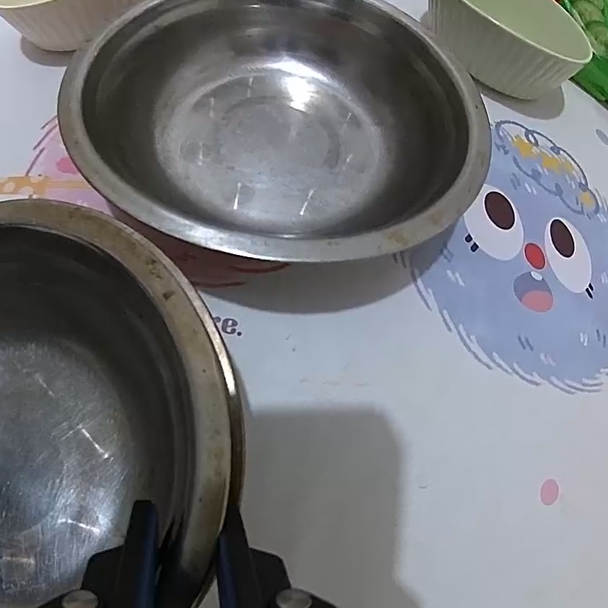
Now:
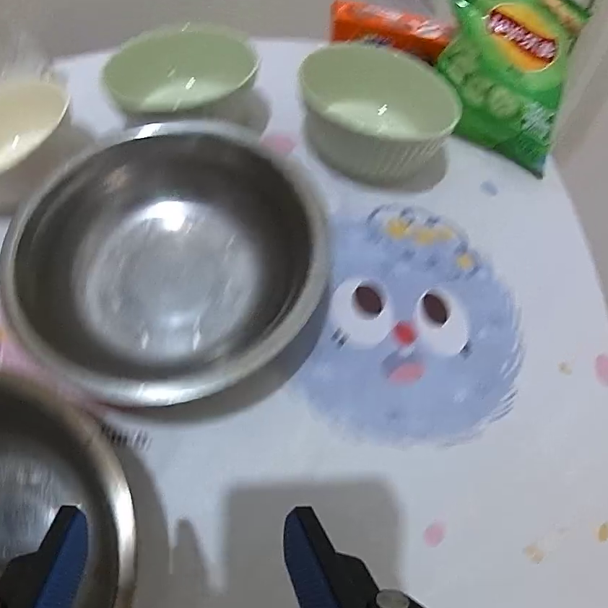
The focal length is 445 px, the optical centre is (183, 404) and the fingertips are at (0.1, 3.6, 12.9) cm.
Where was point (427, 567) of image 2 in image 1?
[538, 529]
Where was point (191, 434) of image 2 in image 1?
[299, 323]
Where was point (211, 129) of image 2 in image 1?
out of view
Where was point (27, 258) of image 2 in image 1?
[100, 82]
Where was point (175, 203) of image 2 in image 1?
[286, 62]
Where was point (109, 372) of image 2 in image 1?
[198, 220]
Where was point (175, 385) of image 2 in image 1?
[289, 250]
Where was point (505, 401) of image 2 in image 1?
out of view
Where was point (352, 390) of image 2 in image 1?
[485, 304]
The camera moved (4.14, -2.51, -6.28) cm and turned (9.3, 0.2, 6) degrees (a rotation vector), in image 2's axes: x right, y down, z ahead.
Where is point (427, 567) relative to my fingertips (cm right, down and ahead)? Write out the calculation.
In image 1: (538, 529)
Lens distortion: too large to triangulate
Depth ~ 21.1 cm
Right of the camera ~ 13.7 cm
Down from the camera ~ 9.2 cm
Offset = (right, down, depth) - fingertips = (13.7, 9.2, 21.1) - (0.1, 3.6, 12.9) = (13.6, 5.6, 8.2) cm
Is that point where the fingertips would close? no
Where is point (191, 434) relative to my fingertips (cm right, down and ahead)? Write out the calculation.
In image 1: (299, 323)
Lens distortion: small
With the camera's turn undone = (299, 323) rotated by (-9.3, -0.2, -6) degrees = (290, 385)
Disparity in x = 290 - 191 = 99 px
Pixels from centre = 290 - 183 = 107 px
Depth = (focal length * move right - pixels from centre * move ahead) / disparity = (445 * 4.14 - 107 * (-6.28)) / 99 = (1842.3 - (-671.96)) / 99 = 2514.26 / 99 = 25.4 cm
Right of the camera = (x - centre x) * depth / focal length = (191 - 183) * 25.4 / 445 = 0.5 cm
Down from the camera = (y - centre y) * depth / focal length = (434 - 404) * 25.4 / 445 = 1.7 cm
Offset = (right, down, depth) - fingertips = (0.5, 1.7, 25.4) - (0.1, 3.6, 12.9) = (0.4, -1.9, 12.5) cm
Is that point where the fingertips would close? no
